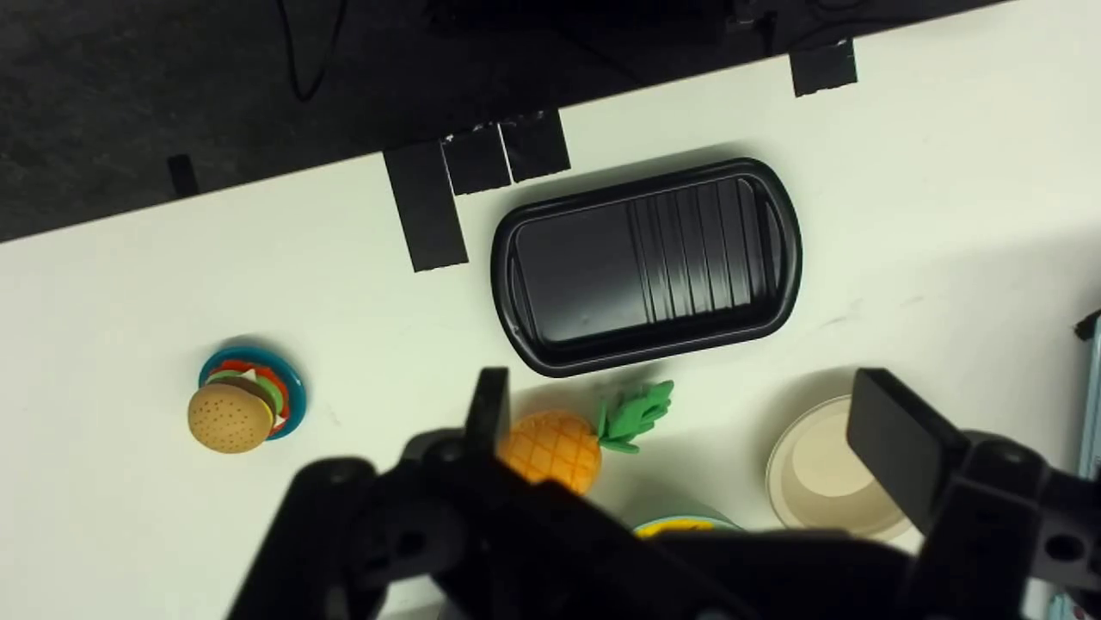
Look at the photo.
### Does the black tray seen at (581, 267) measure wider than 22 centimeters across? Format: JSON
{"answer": false}

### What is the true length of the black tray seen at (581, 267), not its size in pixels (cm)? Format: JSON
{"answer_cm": 26.4}

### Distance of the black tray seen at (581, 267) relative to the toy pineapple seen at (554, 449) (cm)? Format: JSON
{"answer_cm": 15.8}

